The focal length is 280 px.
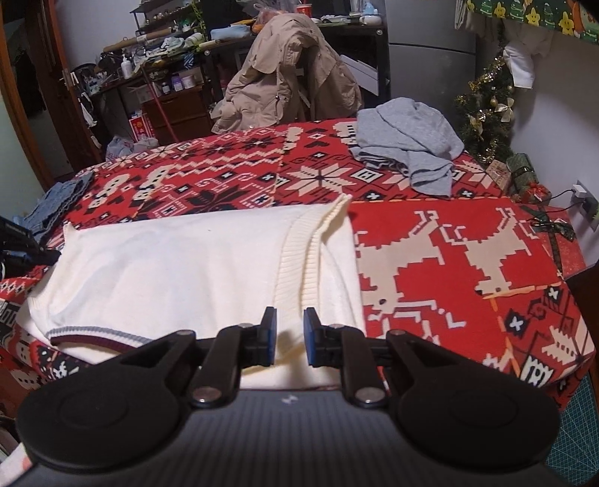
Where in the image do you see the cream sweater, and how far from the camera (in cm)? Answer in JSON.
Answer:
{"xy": [179, 269], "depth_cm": 25.6}

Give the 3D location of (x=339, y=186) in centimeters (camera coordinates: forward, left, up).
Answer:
(35.6, -5.2, 7.4)

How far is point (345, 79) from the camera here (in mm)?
969

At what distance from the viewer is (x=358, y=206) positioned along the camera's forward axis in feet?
1.04

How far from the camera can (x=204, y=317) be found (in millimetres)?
215

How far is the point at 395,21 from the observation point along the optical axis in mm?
992

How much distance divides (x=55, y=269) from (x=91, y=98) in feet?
7.28

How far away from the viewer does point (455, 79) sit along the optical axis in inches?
44.47

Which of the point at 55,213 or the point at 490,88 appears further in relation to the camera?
the point at 490,88

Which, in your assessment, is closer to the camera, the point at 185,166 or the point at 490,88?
the point at 185,166

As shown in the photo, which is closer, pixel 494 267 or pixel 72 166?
pixel 494 267

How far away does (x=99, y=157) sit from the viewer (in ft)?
5.75

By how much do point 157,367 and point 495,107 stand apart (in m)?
1.43

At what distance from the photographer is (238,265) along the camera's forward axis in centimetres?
25.2

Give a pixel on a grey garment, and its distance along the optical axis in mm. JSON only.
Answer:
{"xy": [405, 145], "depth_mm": 372}

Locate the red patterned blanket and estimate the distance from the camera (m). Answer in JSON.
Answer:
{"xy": [469, 269], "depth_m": 0.227}

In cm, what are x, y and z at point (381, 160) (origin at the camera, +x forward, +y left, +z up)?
(36.6, -11.5, 11.6)

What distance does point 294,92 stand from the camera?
2.923 ft

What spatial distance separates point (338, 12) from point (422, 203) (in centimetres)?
181.6

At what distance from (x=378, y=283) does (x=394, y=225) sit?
8.1cm

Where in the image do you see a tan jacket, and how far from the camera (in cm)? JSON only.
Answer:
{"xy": [292, 77], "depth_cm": 84.3}
